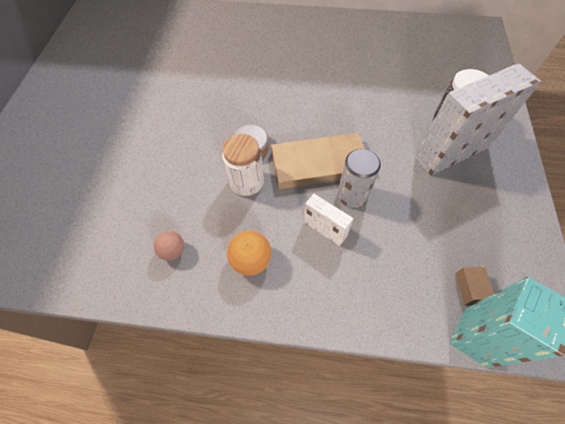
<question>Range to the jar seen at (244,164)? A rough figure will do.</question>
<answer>~664 millimeters</answer>
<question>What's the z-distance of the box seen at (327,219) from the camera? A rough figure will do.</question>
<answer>~652 millimeters</answer>
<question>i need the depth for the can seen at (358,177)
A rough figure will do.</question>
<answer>~644 millimeters</answer>
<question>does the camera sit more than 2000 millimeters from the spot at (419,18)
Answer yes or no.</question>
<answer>No</answer>
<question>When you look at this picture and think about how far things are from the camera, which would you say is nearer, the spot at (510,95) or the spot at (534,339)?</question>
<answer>The spot at (534,339)</answer>
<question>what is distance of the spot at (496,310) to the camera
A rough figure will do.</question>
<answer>~505 millimeters</answer>
